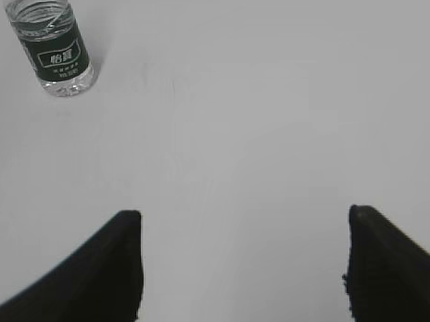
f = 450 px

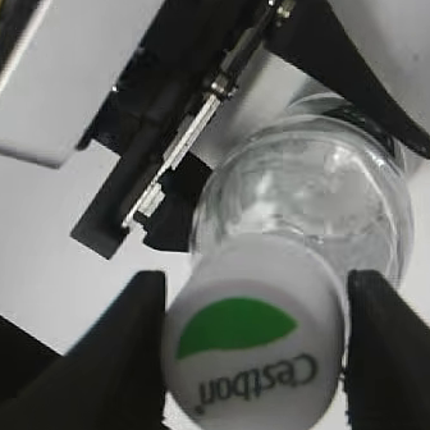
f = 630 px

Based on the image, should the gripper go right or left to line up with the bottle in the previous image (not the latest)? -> left
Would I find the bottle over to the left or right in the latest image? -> right
